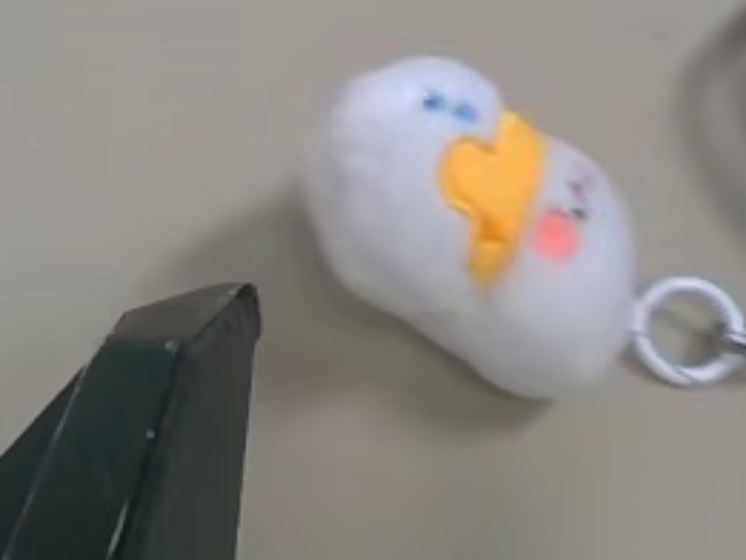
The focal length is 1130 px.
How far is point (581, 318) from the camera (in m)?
0.188
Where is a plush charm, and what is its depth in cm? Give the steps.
Position in the image: (464, 221)
Endpoints: (328, 126), (631, 321)
Size in pixels = sqrt((631 - 328)**2 + (321 - 126)**2) = 360 px
Actual size ~ 6.1 cm
Distance = focal length * actual size / size in pixels = 1130 * 6.1 / 360 = 19.1 cm
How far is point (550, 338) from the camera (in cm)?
18.7
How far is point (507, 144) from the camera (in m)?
0.190
